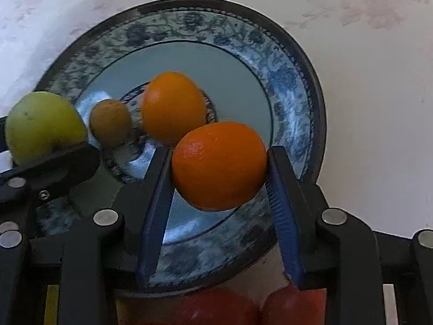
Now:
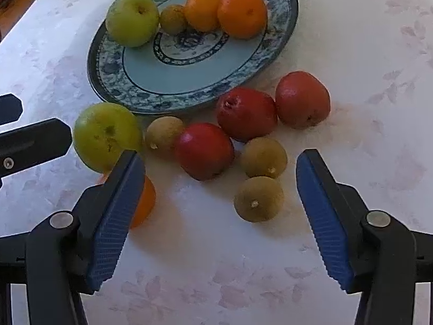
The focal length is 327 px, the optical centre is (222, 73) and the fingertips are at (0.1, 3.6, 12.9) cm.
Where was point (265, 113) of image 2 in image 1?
out of view
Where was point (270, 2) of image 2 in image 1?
[281, 102]
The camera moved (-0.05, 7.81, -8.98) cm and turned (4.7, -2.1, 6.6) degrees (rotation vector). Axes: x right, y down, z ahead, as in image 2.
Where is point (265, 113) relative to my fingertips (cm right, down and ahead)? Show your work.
In image 1: out of view, so can't triangulate
Estimated depth: about 16.9 cm
Right of the camera = (x - centre x) * depth / focal length = (265 - 222) * 16.9 / 327 = 2.2 cm
Down from the camera = (y - centre y) * depth / focal length = (113 - 73) * 16.9 / 327 = 2.1 cm
Offset = (right, down, depth) - fingertips = (2.2, 2.1, 16.9) - (0.1, 3.6, 12.9) = (2.1, -1.5, 4.0) cm
Would the fingertips close on that exact spot? no
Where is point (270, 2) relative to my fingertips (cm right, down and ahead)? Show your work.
In image 1: (281, 102)
Lens distortion: small
Corrected for the turn = (281, 102) rotated by (-4.7, 2.1, -6.6) degrees = (299, 122)
Disparity in y = 122 - 2 = 120 px
Pixels from centre = 122 - 73 = 49 px
Depth = (focal length * move down - pixels from centre * move ahead) / disparity = (327 * 7.81 - 49 * (-8.98)) / 120 = (2553.87 - (-440.02)) / 120 = 2993.89 / 120 = 24.9 cm
Right of the camera: about 3.8 cm
Down from the camera: about -5.5 cm
Offset = (right, down, depth) - fingertips = (3.8, -5.5, 24.9) - (0.1, 3.6, 12.9) = (3.7, -9.1, 12.0) cm
Would the fingertips close on that exact spot? no
